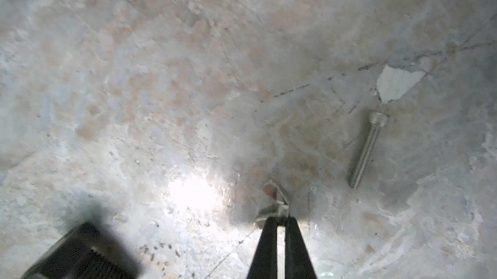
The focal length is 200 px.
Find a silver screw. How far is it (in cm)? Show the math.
Pixel: (377, 118)
Opposite edges: (354, 188), (380, 113)
Size in the image = √((380 − 354)² + (188 − 113)²) = 79 px
Physical size ≈ 3.6 cm
Distance = focal length × physical size / size in the image = 200 × 3.6 / 79 = 9.1 cm
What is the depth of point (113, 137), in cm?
9.2
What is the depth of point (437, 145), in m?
0.10
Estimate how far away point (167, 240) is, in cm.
10.2
